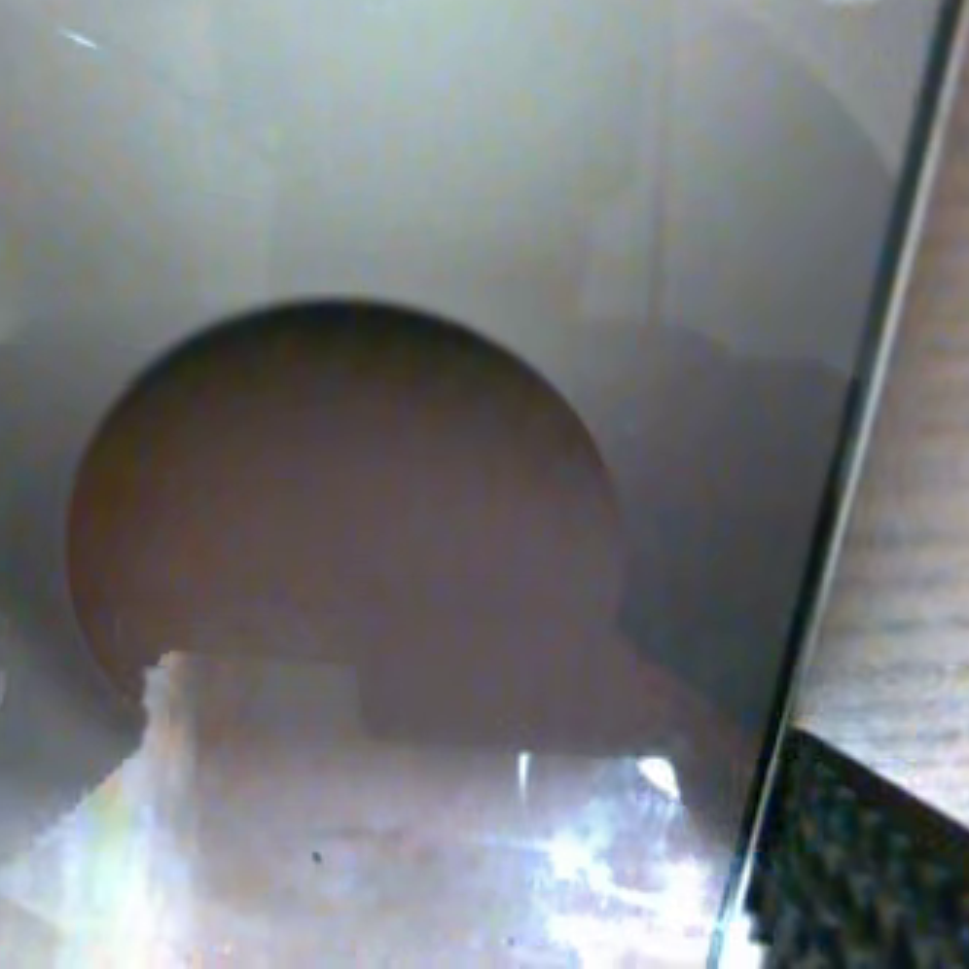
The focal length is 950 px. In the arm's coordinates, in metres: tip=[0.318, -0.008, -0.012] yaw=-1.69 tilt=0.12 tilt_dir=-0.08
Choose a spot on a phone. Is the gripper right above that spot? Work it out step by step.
Phone: at (357, 269)
Going straight down, the gripper lands at: (353, 780)
Error right in the image ≈ 0.001 m
Error up in the image ≈ 0.052 m
Image right, in the arm's axes = (cos(yaw), sin(yaw)) = (cos(-1.69), sin(-1.69)) = (-0.119, -0.993)
Image up, in the arm's axes = (-sin(yaw), cos(yaw)) = (0.993, -0.119)
Move = error right × image right + error up × image up = 0.001 × (-0.119, -0.993) + 0.052 × (0.993, -0.119) = (0.052, -0.007) m
Goal = tip + move = (0.318, -0.008) + (0.052, -0.007) = (0.370, -0.015) m
Length of the move = √(0.052² + (-0.007)²) = 0.052 m
Lined up (within 0.02 m)? 0.052 ≥ 0.02, so no
